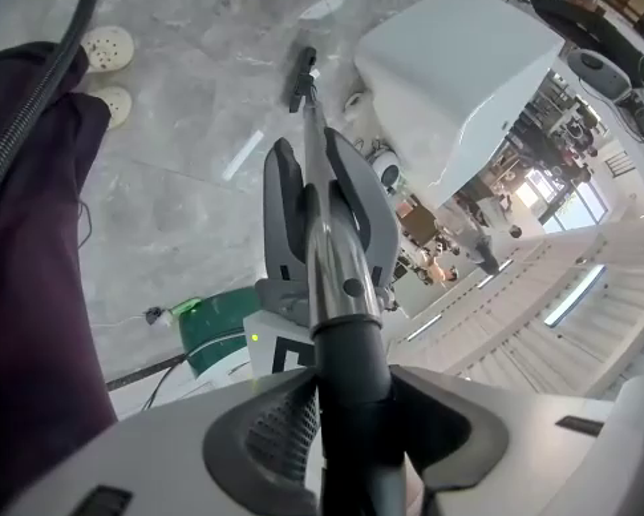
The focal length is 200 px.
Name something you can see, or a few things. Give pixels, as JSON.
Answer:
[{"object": "nozzle", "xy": [300, 69]}, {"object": "wand", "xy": [323, 214]}]

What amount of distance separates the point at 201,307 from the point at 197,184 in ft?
3.331

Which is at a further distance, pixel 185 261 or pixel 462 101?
pixel 185 261

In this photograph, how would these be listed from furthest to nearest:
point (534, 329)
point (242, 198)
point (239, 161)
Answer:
1. point (534, 329)
2. point (242, 198)
3. point (239, 161)

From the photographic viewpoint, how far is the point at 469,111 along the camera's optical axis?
1.459ft

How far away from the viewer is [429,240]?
2836mm

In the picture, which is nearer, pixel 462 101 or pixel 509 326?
pixel 462 101

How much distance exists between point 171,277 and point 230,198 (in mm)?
579

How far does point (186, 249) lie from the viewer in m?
1.001

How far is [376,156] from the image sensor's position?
1.329 m

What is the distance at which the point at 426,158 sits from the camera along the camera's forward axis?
37.51 inches

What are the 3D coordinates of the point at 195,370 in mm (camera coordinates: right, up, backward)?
(-915, -770, -1211)

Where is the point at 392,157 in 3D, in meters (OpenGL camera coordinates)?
(0.495, 0.744, -1.334)

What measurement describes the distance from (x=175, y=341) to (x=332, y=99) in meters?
2.155

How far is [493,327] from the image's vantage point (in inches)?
110.84

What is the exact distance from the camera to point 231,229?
3.750ft

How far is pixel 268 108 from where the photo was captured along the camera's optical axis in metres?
0.712

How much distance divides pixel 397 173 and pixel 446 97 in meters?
0.959
